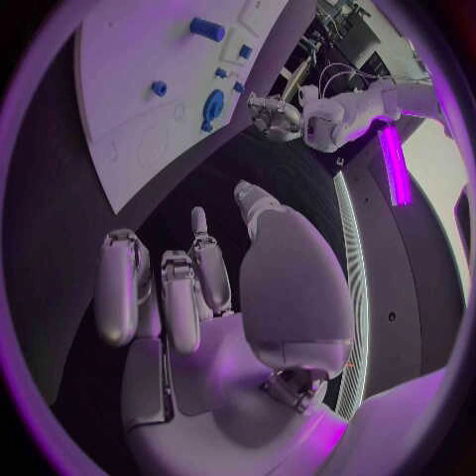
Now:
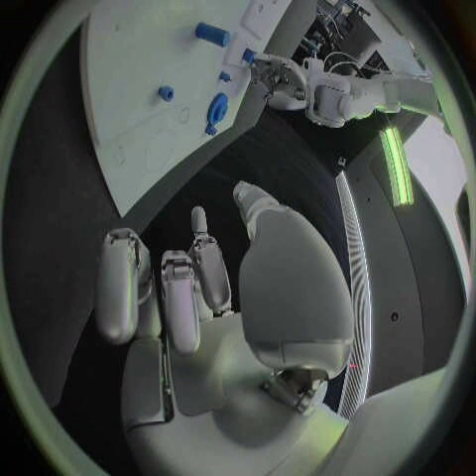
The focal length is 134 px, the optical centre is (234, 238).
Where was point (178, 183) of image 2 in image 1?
[174, 181]
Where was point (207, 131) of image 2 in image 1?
[203, 128]
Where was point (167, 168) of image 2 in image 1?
[161, 165]
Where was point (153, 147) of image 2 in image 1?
[146, 143]
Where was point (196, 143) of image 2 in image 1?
[192, 140]
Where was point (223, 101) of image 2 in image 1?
[219, 98]
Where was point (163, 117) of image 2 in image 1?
[156, 113]
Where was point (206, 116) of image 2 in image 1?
[202, 113]
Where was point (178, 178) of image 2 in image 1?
[173, 176]
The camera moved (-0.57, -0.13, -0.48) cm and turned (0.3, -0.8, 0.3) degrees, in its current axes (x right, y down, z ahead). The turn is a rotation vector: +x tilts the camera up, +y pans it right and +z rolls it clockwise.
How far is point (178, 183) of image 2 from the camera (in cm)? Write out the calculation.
Match in image 1: (174, 181)
Lens distortion: too large to triangulate
Depth by eye ≈ 32.6 cm
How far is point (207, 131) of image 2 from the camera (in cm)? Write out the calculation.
Match in image 1: (203, 128)
Lens distortion: too large to triangulate
Depth by eye ≈ 26.6 cm
